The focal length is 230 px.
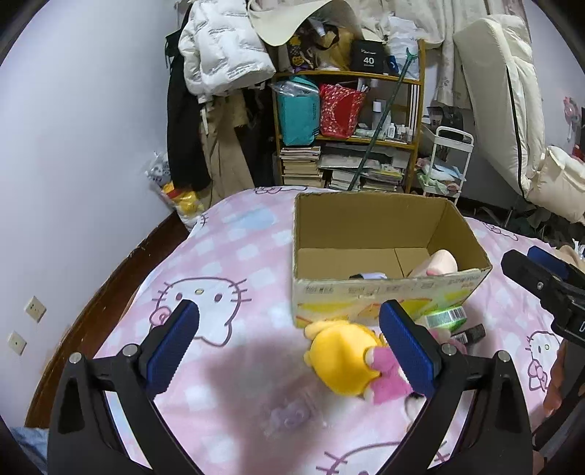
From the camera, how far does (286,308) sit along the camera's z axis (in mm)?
294

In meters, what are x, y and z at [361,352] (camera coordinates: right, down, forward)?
(0.076, 0.121, 0.209)

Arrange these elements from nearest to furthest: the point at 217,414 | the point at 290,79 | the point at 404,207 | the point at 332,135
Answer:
the point at 217,414, the point at 404,207, the point at 290,79, the point at 332,135

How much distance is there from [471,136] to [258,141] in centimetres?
103.6

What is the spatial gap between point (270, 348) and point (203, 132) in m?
0.949

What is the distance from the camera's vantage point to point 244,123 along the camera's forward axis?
99.4 centimetres

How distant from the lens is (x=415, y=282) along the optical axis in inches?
7.70

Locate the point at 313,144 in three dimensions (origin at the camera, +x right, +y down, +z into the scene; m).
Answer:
(0.115, -0.461, 1.039)

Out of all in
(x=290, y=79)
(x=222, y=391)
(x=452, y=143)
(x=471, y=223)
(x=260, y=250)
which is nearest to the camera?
(x=222, y=391)

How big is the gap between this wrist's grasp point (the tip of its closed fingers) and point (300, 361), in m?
0.156

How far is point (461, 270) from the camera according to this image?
0.252m

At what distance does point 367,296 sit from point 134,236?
1.163 m

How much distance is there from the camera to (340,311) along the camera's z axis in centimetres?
23.4

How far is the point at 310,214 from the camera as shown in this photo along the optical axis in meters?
0.319

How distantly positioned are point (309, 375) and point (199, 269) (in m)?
0.257

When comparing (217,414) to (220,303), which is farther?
(220,303)

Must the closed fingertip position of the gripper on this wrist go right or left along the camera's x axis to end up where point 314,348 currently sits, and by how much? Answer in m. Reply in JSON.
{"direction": "right", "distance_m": 0.028}

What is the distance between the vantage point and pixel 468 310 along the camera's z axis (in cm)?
25.8

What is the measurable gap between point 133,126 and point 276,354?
1128mm

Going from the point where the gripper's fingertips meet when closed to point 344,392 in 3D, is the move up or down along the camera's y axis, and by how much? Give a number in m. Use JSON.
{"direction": "down", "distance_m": 0.128}

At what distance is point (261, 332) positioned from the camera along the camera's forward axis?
27.0cm

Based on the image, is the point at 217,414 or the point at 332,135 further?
the point at 332,135

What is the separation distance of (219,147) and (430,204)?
3.162 feet

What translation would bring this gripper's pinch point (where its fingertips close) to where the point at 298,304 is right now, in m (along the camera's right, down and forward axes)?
(0.009, 0.034, 0.096)

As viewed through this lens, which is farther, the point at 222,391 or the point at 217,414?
the point at 222,391

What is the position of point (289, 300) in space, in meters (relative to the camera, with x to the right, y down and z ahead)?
(-0.001, 0.086, 0.305)

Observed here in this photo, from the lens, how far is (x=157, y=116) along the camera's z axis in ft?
2.897
